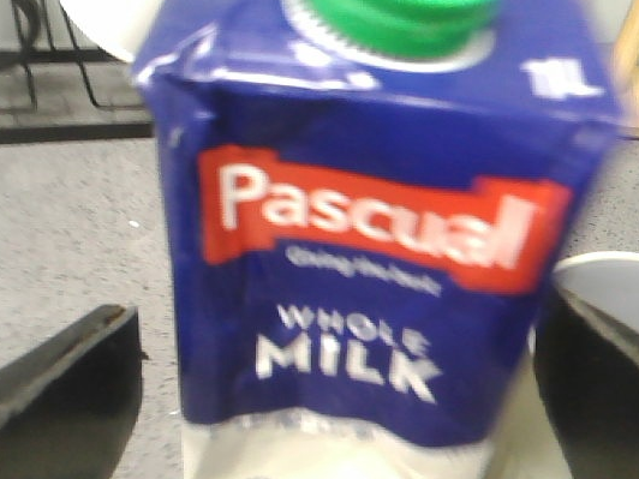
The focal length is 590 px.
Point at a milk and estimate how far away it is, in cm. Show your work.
Pixel: (374, 280)
Opposite edges: (168, 230), (569, 230)
Size in the image = 569 − 168 = 401 px
Actual size ≈ 6.4 cm
Distance = focal length × actual size / size in the image = 590 × 6.4 / 401 = 9.4 cm
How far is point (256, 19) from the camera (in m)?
0.09
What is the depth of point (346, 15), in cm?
8.3
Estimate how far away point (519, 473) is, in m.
0.17
